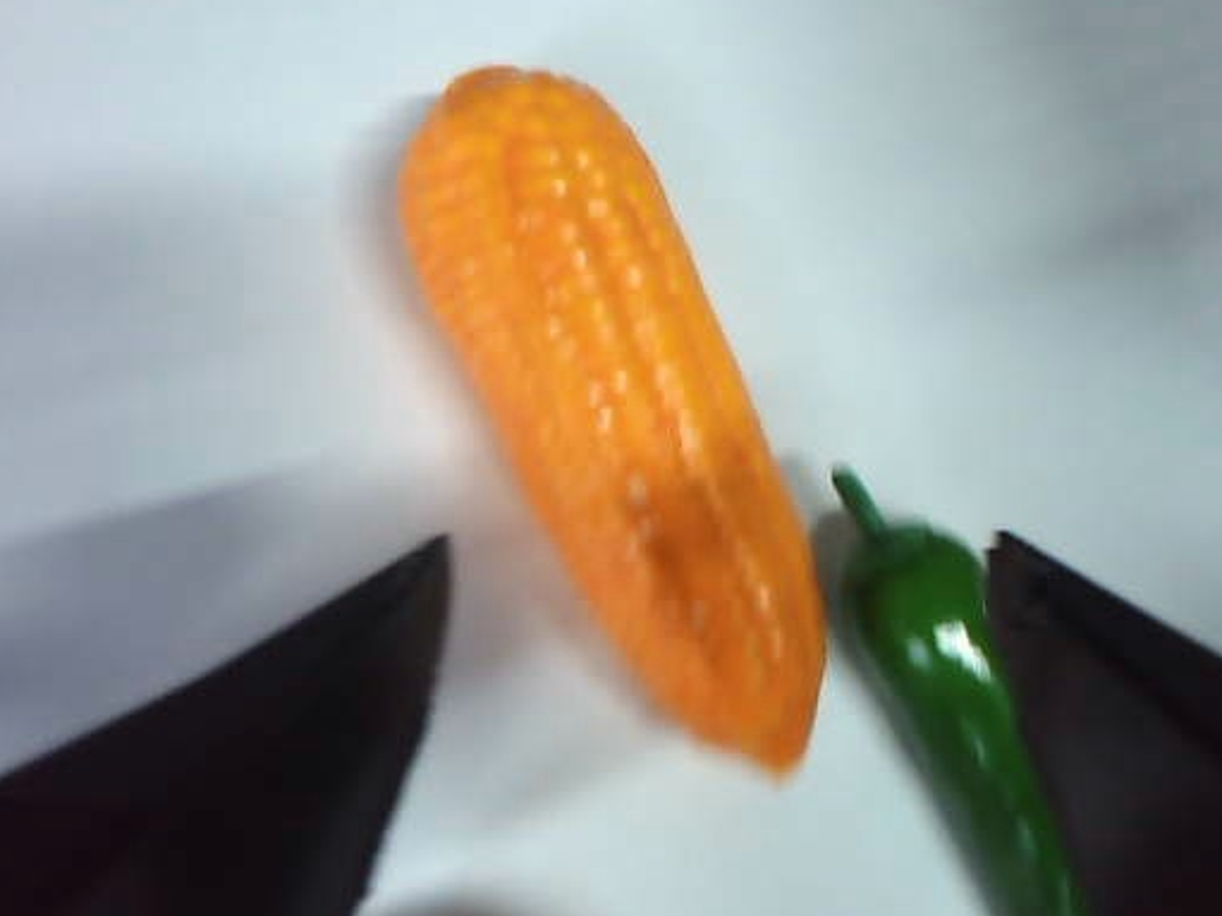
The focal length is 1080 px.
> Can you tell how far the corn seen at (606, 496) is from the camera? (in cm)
18.9 centimeters.
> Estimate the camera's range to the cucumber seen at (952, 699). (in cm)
20.8 centimeters.
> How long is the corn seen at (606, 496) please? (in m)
0.142 meters.
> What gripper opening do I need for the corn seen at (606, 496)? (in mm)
46 millimeters.
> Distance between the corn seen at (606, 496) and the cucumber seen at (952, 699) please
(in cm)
7.9 centimeters.
